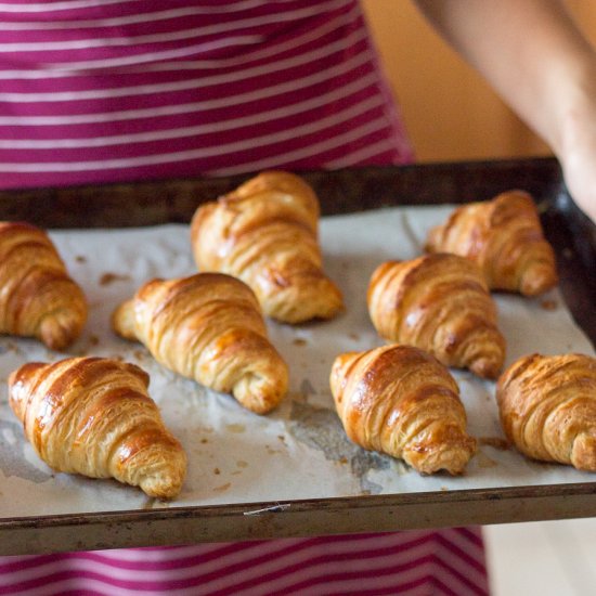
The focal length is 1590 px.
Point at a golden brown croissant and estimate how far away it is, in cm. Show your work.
Pixel: (98, 423)
Endpoints: (13, 373), (184, 473)
Size in pixels = sqrt((184 - 13)^2 + (473 - 373)^2) = 198 px
Physical size: about 11.0 cm
Depth = focal length * physical size / size in pixels = 1590 * 11.0 / 198 = 88.3 cm
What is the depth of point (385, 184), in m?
1.16
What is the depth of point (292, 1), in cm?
112.1
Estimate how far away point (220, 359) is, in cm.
96.3
